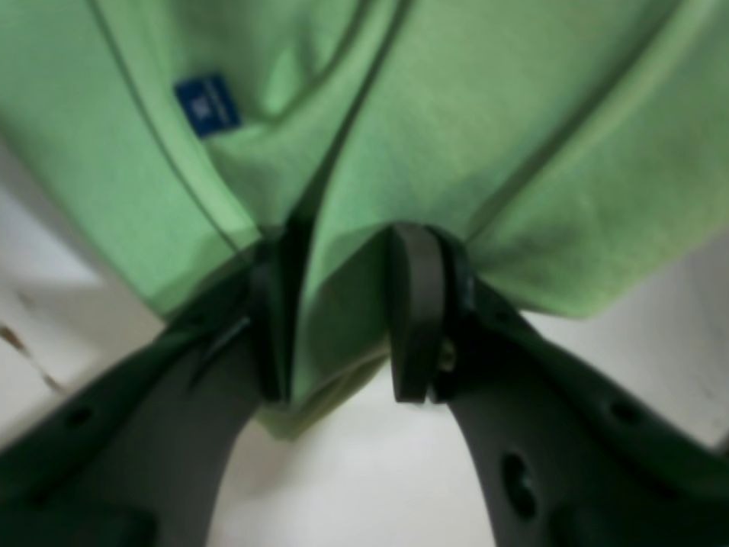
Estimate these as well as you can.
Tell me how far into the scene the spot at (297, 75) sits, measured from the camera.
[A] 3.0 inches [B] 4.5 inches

[B]

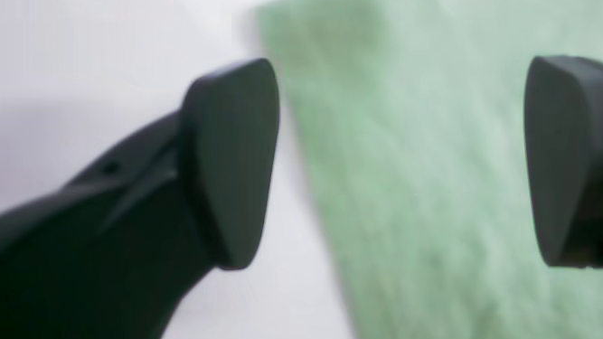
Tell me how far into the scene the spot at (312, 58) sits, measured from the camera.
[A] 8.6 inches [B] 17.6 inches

[A]

